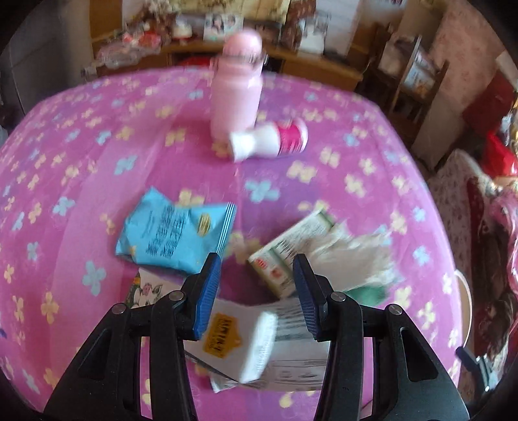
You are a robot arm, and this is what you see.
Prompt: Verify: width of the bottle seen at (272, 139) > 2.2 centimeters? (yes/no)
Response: Yes

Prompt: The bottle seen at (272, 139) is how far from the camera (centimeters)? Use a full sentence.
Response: Seen from the camera, the bottle seen at (272, 139) lies at a depth of 25.1 centimeters.

